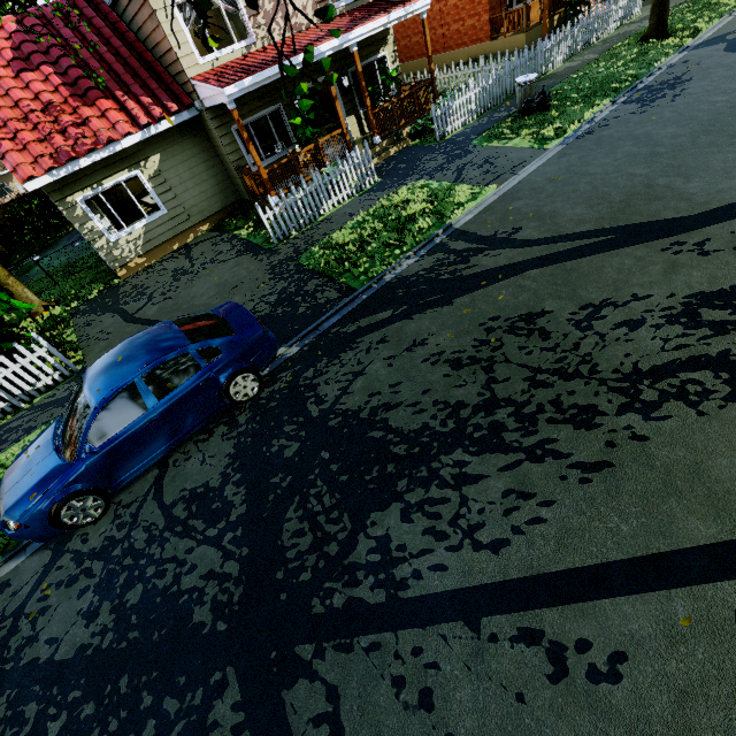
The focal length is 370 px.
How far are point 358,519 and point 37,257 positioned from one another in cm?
2411

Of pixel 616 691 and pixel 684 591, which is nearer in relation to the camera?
pixel 616 691

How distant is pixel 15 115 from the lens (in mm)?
9969

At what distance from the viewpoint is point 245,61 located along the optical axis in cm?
1073

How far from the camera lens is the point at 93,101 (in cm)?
1051

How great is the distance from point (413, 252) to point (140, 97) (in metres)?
9.79

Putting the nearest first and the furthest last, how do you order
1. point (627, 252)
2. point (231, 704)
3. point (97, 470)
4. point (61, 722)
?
point (231, 704)
point (61, 722)
point (97, 470)
point (627, 252)

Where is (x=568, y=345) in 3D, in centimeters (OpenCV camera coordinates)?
(272, -30, 500)

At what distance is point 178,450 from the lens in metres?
5.93

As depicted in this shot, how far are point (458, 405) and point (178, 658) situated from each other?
13.5 ft

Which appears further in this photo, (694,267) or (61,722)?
(694,267)

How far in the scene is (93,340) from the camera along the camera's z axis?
31.2 feet

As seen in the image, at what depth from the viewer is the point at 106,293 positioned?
11633mm

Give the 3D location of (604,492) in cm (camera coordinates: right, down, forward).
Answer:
(232, 122, 361)

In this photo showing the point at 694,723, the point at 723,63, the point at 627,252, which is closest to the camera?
the point at 694,723

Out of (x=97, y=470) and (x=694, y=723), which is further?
(x=97, y=470)

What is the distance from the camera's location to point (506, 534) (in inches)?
142

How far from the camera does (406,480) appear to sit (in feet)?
14.2

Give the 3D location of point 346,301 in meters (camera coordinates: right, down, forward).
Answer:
(-0.43, -1.34, 7.44)

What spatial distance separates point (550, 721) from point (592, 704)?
33 cm

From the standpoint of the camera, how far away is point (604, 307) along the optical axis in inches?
208

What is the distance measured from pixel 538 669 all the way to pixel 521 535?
102 cm

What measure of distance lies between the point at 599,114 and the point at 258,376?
1195 cm
